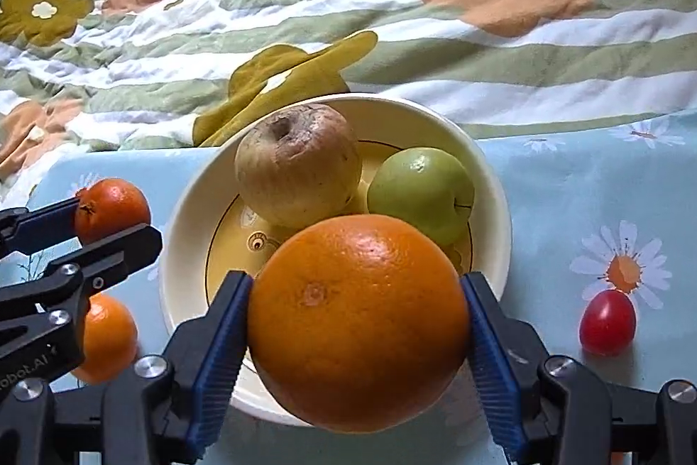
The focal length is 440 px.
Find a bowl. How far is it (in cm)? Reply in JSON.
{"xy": [214, 233], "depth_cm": 27.5}
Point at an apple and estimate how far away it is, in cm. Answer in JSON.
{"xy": [423, 185], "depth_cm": 20.8}
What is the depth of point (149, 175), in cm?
34.0
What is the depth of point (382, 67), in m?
0.582
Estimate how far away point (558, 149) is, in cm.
26.4
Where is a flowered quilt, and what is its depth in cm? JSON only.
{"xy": [510, 9], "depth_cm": 61.0}
